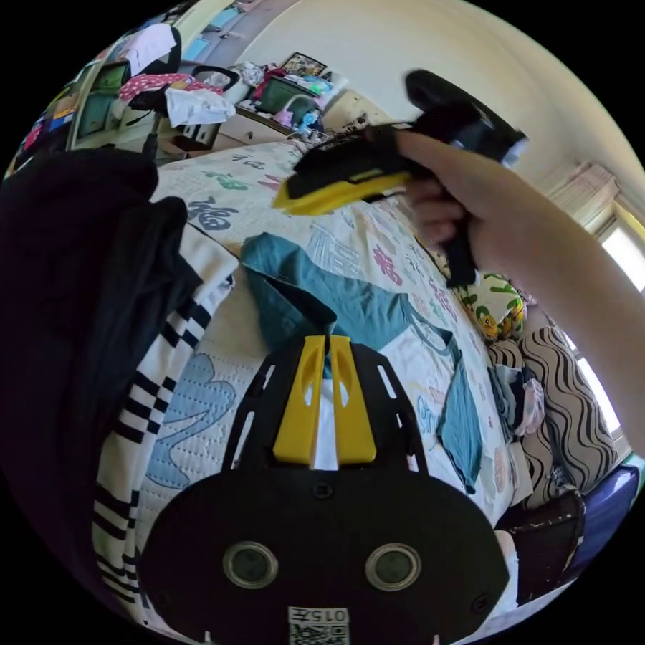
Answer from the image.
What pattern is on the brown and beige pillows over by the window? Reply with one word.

Wavy

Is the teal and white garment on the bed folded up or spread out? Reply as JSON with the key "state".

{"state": "spread out"}

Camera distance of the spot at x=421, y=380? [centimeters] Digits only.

34.7

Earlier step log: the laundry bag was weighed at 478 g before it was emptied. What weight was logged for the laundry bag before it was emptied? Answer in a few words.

478 g

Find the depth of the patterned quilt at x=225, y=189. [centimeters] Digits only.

31.6

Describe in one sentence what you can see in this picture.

A teal and white long-sleeved top lies on a bed with a patterned cover, with your black and yellow gripper in front of it, a person's hand holding a similar gripper, and clutter and pillows around the room.

